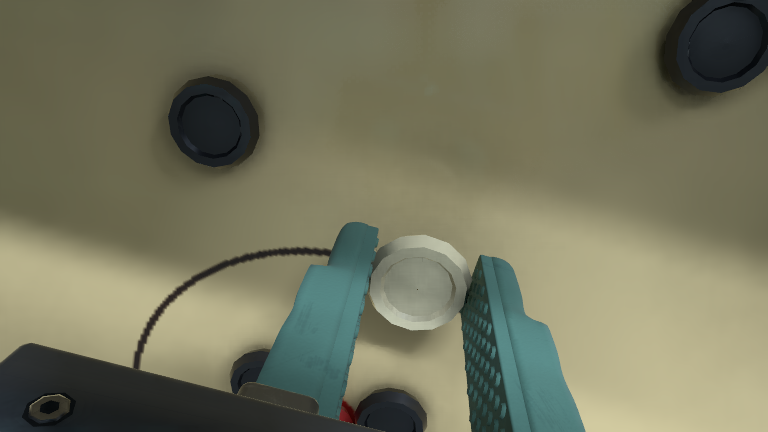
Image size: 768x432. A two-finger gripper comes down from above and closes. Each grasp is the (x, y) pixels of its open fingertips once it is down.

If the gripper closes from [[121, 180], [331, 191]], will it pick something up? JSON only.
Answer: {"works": false, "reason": "misses"}

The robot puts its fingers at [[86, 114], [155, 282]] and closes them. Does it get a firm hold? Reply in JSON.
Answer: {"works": false, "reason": "misses"}

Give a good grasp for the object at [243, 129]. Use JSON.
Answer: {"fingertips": [[172, 49], [262, 188]]}

